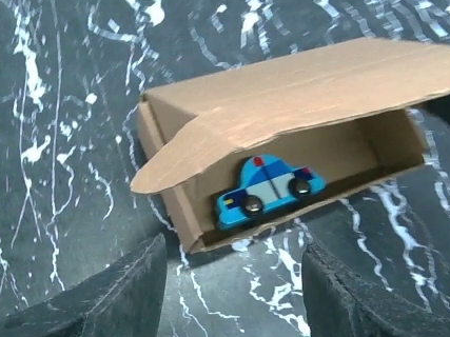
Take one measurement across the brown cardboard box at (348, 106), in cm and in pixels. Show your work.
Actual span ≈ 10.9 cm
Edge pixels: (333, 45), (368, 185)
Span in pixels = √((368 - 333)² + (185 - 45)²) = 144 px
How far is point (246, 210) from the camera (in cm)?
27.1
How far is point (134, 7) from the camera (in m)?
0.324
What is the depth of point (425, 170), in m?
0.350
